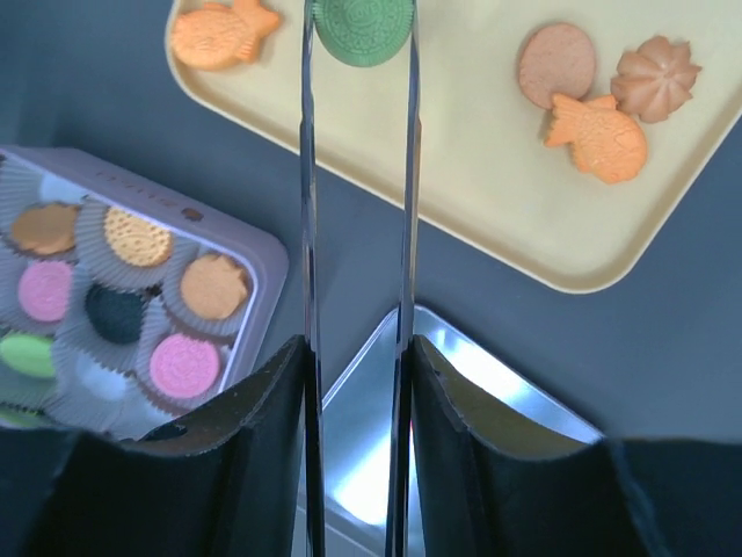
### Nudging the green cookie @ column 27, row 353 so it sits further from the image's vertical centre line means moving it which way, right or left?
left

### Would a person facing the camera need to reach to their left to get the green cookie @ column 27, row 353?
no

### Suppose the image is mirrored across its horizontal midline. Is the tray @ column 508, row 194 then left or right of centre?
right

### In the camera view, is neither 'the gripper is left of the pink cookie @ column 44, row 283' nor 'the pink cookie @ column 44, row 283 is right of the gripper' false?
no

